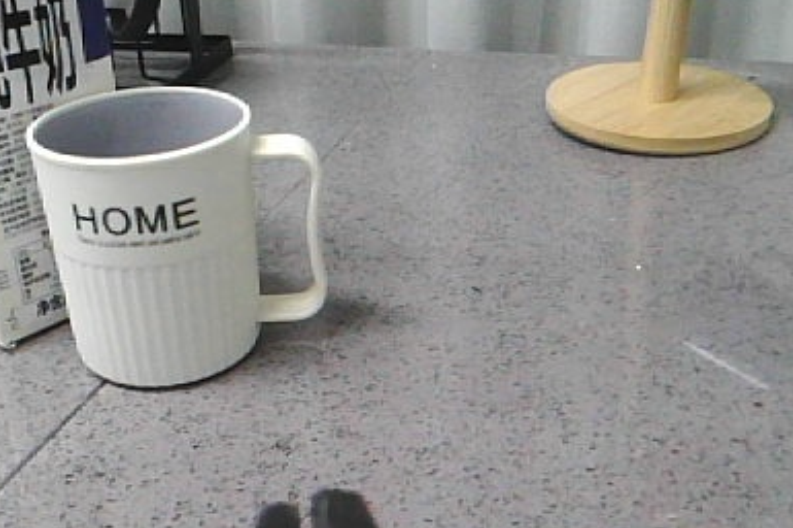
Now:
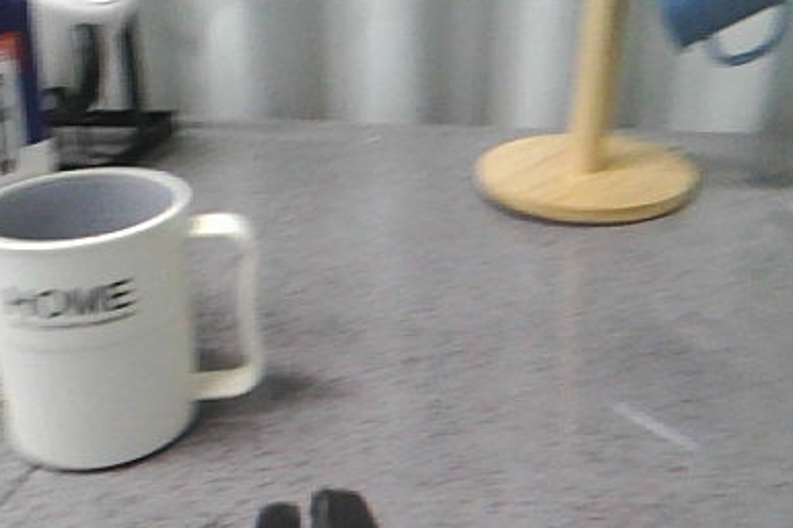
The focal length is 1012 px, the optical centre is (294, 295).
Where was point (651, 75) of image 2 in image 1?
[729, 2]
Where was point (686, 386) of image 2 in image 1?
[766, 320]
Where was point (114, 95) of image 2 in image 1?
[169, 19]
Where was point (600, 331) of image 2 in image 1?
[674, 263]
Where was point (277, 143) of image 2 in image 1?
[336, 68]
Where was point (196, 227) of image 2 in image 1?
[261, 147]
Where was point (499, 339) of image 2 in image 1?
[569, 269]
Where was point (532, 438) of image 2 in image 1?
[605, 368]
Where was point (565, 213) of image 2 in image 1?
[637, 143]
